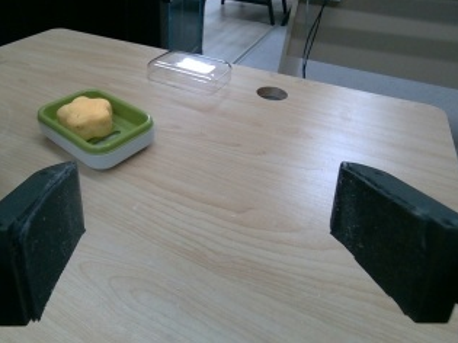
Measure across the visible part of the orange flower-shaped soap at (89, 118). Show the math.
Real size ≈ 6.4 cm
Opposite edges: (57, 118), (112, 118)
Size in the image = 112 - 57 = 55 px
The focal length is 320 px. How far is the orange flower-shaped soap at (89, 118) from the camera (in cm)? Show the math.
Depth = focal length × real size / size in the image = 320 × 6.4 / 55 = 37.2 cm
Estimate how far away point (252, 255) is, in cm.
27.3
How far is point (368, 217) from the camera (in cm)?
8.6
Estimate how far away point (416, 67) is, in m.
1.316
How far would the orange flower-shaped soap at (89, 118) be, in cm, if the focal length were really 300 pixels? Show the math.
Depth = focal length × real size / size in the image = 300 × 6.4 / 55 = 34.9 cm
